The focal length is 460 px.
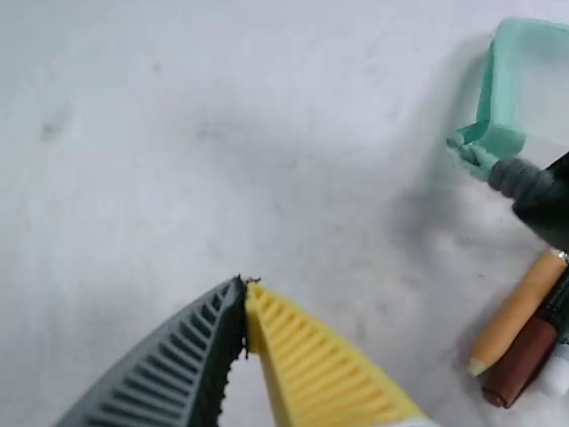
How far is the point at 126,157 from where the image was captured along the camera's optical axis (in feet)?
0.751

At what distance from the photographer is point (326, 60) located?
0.264 metres

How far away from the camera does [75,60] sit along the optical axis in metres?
0.257

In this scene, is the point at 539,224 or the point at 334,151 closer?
the point at 539,224

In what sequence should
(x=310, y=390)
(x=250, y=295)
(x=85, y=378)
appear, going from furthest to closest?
(x=85, y=378) → (x=250, y=295) → (x=310, y=390)

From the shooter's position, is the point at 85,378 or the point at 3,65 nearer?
the point at 85,378

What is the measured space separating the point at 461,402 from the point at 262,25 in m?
0.222

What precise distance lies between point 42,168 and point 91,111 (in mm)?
40

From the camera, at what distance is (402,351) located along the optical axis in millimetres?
190

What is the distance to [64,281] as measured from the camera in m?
0.198

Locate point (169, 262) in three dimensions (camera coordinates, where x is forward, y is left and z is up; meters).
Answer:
(0.204, 0.051, -0.022)

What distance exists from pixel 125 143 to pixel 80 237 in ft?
0.179

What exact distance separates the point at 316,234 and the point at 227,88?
99 millimetres

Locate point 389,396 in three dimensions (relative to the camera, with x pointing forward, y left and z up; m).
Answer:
(0.092, -0.021, -0.036)

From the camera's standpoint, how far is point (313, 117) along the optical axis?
244mm

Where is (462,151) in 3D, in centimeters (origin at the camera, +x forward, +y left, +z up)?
(20.9, -7.9, 2.8)

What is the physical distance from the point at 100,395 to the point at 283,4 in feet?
0.846

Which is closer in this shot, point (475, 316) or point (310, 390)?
point (310, 390)

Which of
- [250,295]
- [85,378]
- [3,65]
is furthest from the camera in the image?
[3,65]

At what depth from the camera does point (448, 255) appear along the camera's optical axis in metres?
0.211

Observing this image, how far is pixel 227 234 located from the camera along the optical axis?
0.692ft

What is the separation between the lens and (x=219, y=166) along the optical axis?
22.8 cm

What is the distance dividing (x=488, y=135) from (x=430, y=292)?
0.074 meters
